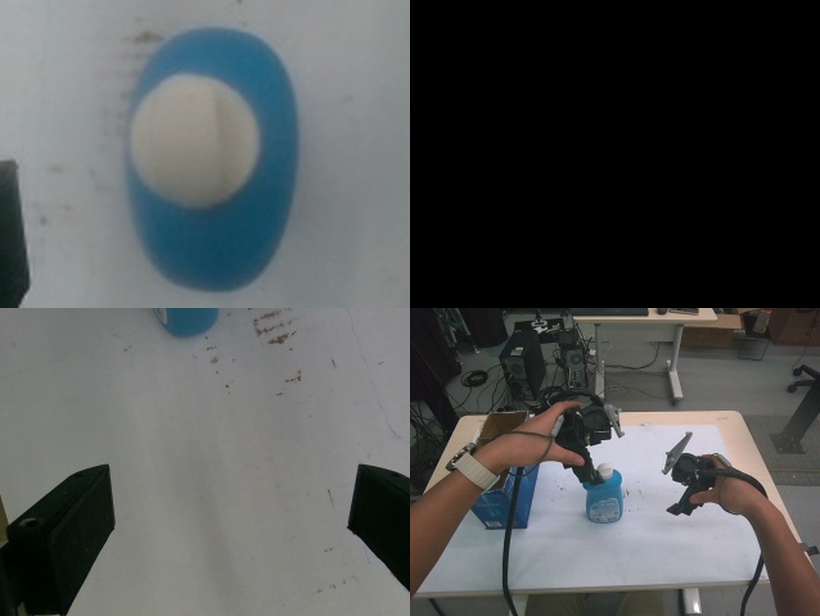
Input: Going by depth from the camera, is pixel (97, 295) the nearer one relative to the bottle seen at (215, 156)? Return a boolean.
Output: False
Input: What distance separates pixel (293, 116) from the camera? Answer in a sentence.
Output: The distance from the camera to pixel (293, 116) comes out to 32.9 cm.
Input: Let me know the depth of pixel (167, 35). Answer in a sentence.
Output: In this image, the depth of pixel (167, 35) is roughly 33.9 cm.
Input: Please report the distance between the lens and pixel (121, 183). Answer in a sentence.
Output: The camera is separated from pixel (121, 183) by 34.4 cm.
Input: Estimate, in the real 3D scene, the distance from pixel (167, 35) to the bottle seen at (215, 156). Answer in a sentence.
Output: Measured in 3D, the distance from pixel (167, 35) to the bottle seen at (215, 156) is 21.1 cm.
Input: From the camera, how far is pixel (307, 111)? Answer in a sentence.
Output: Looking through the camera, pixel (307, 111) is about 32.9 cm away.
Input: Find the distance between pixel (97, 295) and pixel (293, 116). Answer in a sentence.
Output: The straight-line distance between pixel (97, 295) and pixel (293, 116) is 15.6 cm.
